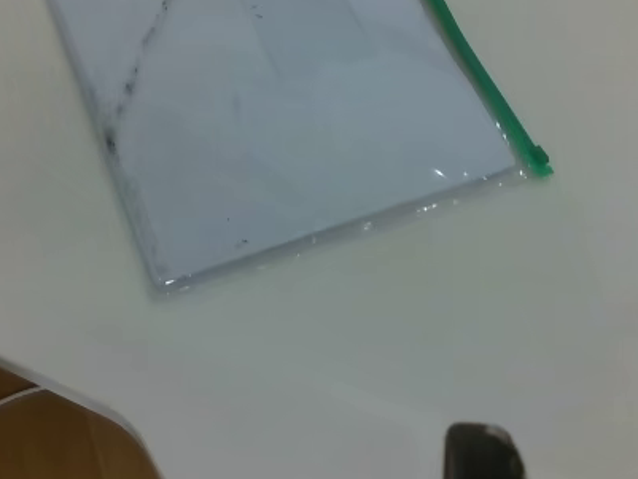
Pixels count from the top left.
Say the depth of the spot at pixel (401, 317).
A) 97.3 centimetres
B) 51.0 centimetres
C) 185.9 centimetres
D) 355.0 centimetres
B) 51.0 centimetres

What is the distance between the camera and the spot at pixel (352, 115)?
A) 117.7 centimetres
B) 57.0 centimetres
B) 57.0 centimetres

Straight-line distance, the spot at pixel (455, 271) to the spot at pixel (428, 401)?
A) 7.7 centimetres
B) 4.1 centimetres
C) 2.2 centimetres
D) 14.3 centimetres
A) 7.7 centimetres

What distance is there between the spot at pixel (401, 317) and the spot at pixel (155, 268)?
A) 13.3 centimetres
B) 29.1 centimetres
A) 13.3 centimetres

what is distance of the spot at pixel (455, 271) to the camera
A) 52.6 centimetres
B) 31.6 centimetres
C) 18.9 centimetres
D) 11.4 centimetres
A) 52.6 centimetres

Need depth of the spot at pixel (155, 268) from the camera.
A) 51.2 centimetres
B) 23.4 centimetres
A) 51.2 centimetres

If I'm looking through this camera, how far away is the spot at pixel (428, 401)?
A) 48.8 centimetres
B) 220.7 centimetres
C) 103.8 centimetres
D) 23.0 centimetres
A) 48.8 centimetres

